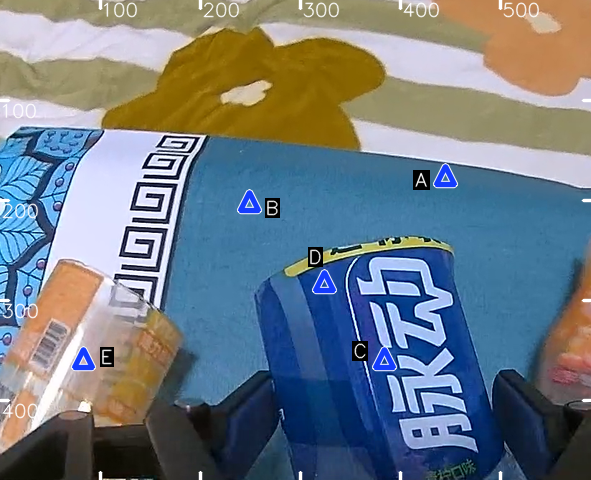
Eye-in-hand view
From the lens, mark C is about one hundred twenty-seven millimetres away.
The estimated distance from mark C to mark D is twenty-five millimetres.
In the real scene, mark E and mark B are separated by one hundred twenty-three millimetres, point to point.
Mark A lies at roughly two hundred eighty-two millimetres from the camera.
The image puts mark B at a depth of two hundred sixty-three millimetres.
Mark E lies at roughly one hundred sixty-six millimetres from the camera.
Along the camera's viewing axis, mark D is one hundred thirty-seven millimetres out.
